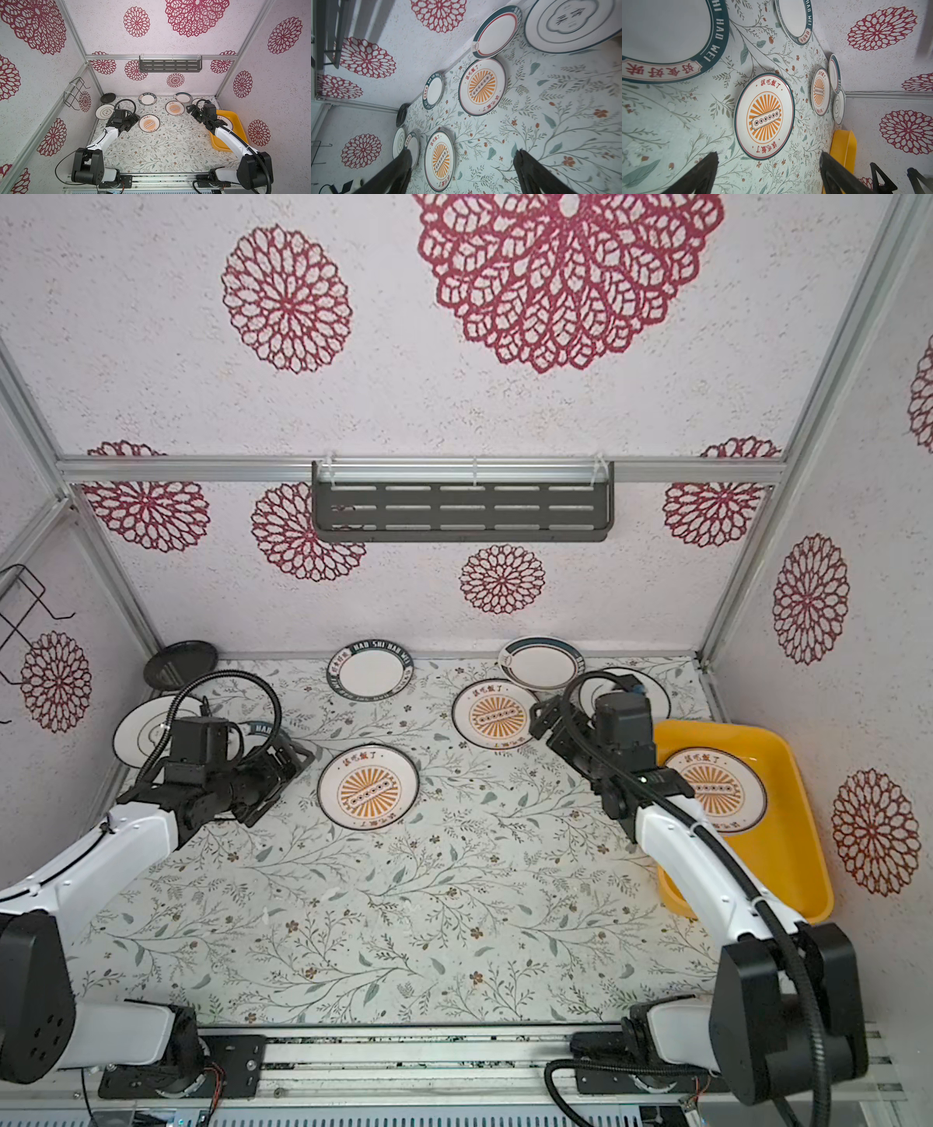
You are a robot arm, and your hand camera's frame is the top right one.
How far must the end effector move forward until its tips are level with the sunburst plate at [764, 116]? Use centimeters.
14.3 cm
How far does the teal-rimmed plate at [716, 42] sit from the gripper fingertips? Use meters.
0.170 m
